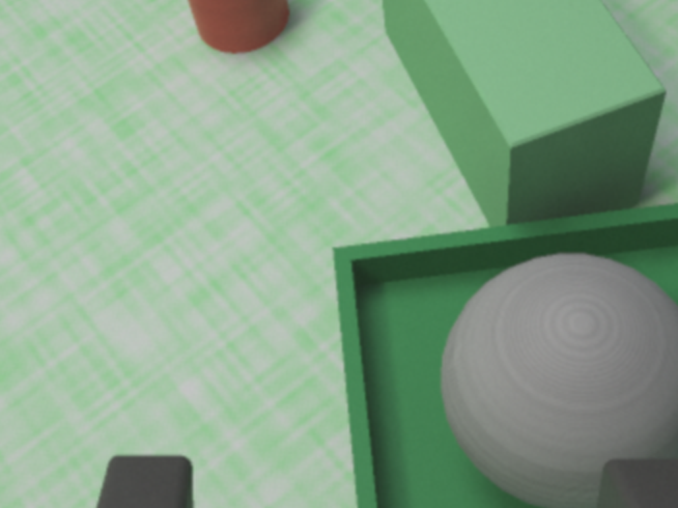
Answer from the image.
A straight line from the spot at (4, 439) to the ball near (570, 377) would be 0.182m long.
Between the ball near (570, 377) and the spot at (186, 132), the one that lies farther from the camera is the spot at (186, 132).
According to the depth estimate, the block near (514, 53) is 0.303m from the camera.
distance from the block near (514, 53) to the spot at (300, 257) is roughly 0.097m
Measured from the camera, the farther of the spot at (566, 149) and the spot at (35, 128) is the spot at (35, 128).
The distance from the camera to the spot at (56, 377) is 0.331m.
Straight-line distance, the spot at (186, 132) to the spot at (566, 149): 0.146m.
